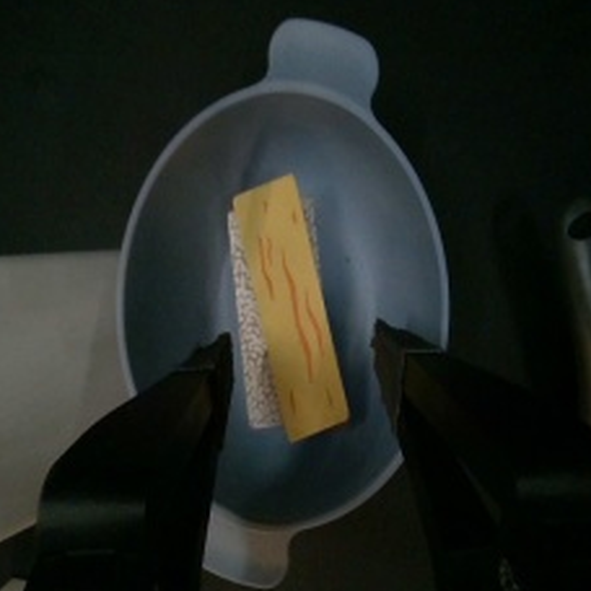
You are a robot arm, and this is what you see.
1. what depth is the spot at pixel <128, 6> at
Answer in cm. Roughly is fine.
21
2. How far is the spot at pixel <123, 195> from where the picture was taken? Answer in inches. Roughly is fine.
8
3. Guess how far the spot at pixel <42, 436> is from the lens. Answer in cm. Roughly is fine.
14
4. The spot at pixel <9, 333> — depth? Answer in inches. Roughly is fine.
5
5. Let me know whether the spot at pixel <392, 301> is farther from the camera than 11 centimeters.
Yes
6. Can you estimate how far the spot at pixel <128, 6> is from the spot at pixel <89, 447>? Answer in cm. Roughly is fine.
19
